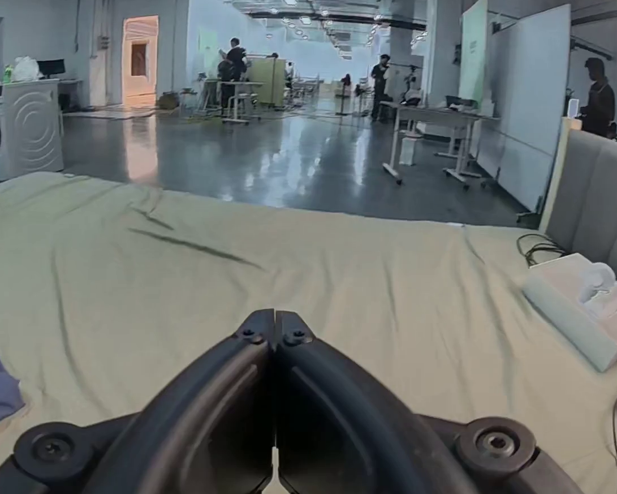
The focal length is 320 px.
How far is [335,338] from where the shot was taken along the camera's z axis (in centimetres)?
51.4

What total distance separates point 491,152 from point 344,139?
2186 millimetres

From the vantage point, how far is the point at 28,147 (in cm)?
183.5

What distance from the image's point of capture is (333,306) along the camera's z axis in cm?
58.3

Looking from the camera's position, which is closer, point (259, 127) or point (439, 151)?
point (439, 151)

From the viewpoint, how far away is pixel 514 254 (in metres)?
0.800

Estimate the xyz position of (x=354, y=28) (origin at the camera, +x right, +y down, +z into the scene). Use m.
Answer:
(1.108, -4.517, 5.673)

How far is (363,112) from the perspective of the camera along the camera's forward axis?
613.1 cm

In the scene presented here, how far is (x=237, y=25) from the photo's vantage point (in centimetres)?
593.4

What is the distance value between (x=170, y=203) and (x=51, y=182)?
53.7cm

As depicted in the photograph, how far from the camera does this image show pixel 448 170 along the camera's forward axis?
133.76 inches

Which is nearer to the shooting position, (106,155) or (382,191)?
(382,191)

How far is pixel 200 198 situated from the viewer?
96.5 centimetres

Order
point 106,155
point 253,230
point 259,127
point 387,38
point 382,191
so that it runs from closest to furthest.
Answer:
point 253,230 → point 382,191 → point 106,155 → point 259,127 → point 387,38

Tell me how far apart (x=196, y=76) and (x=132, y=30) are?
7.182 ft

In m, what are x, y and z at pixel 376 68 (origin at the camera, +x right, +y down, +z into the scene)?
(1.469, -3.519, 5.759)

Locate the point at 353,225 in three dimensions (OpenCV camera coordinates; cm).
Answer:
(12.6, -5.8, 89.8)

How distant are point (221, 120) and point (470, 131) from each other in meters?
4.066

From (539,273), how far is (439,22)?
573.7 centimetres

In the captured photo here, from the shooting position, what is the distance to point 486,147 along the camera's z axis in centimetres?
351.1

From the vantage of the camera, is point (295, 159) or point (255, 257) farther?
point (295, 159)

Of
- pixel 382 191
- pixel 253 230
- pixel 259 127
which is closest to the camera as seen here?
pixel 253 230

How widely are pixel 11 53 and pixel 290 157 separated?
6.154 m
